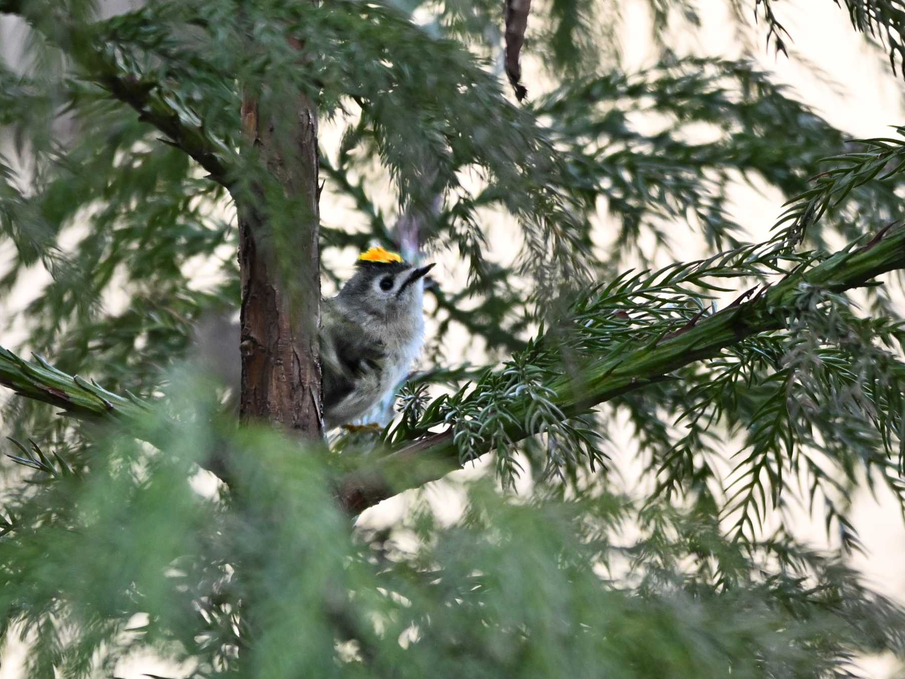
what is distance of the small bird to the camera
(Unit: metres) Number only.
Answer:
0.475
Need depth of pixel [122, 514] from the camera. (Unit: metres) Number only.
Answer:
0.268
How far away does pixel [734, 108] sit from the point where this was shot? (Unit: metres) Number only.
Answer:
0.495
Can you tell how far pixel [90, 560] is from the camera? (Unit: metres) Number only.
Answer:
0.264
